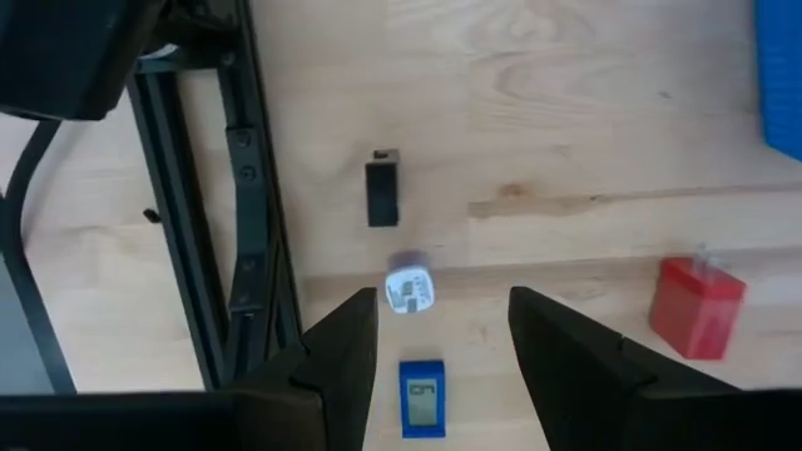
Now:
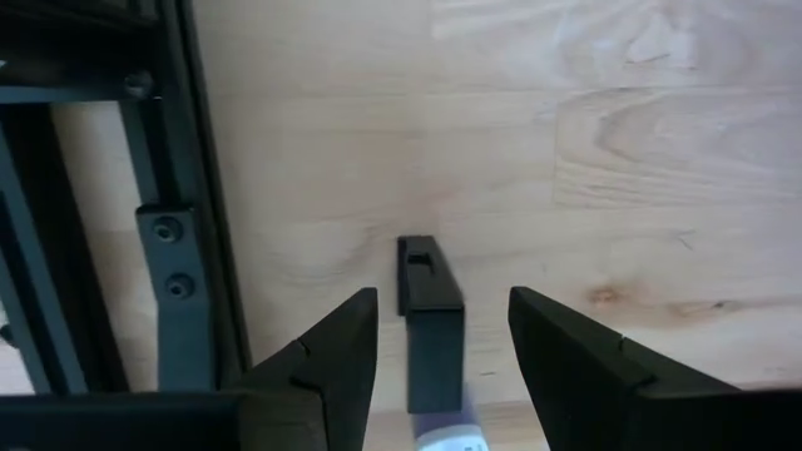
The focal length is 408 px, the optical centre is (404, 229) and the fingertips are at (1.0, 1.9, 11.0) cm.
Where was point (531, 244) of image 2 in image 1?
[459, 154]
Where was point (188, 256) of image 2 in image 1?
[253, 155]
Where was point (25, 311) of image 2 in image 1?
[166, 197]
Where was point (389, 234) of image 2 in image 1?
[368, 149]
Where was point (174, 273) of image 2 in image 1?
[245, 165]
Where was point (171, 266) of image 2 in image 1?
[244, 161]
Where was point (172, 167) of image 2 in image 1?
[244, 104]
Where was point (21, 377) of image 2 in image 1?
[163, 244]
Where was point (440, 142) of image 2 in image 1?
[396, 90]
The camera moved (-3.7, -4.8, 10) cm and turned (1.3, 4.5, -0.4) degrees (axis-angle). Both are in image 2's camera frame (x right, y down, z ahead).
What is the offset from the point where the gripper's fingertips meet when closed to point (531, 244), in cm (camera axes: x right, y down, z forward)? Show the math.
Match in image 1: (459, 154)
Lens distortion: small
Corrected for the turn = (459, 154) rotated by (-1.3, -4.5, 0.4) degrees = (427, 164)
Parallax in x = 427 − 531 = -104 px
Pixels from centre = 427 − 404 = 23 px
Depth = (focal length × move right − pixels from centre × move ahead) / parallax = (408 × (-3.7) − 23 × 10) / (-104) = (-1509.6 − 230) / (-104) = -1739.6 / (-104) = 16.7 cm
Right of the camera = (x − centre x) × depth / focal length = (531 − 404) × 16.7 / 408 = 5.2 cm
Down from the camera = (y − centre y) × depth / focal length = (244 − 229) × 16.7 / 408 = 0.6 cm
From the fingertips = (right, down, depth) − fingertips = (5.2, 0.6, 16.7) − (1.0, 1.9, 11.0) = (4.2, -1.3, 5.7) cm
Between the fingers? no
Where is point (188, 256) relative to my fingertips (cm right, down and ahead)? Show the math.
Match in image 1: (253, 155)
Lens distortion: small
Corrected for the turn = (253, 155) rotated by (-1.3, -4.5, 0.4) degrees = (217, 161)
Parallax in y = 161 − 256 = -95 px
Pixels from centre = 161 − 229 = -68 px
Depth = (focal length × move down − pixels from centre × move ahead) / parallax = (408 × (-4.8) − (-68) × 10) / (-95) = (-1958.4 − (-680)) / (-95) = -1278.4 / (-95) = 13.5 cm
Right of the camera = (x − centre x) × depth / focal length = (188 − 404) × 13.5 / 408 = -7.1 cm
Down from the camera = (y − centre y) × depth / focal length = (256 − 229) × 13.5 / 408 = 0.9 cm
From the fingertips = (right, down, depth) − fingertips = (-7.1, 0.9, 13.5) − (1.0, 1.9, 11.0) = (-8.1, -1.0, 2.5) cm
Between the fingers? no
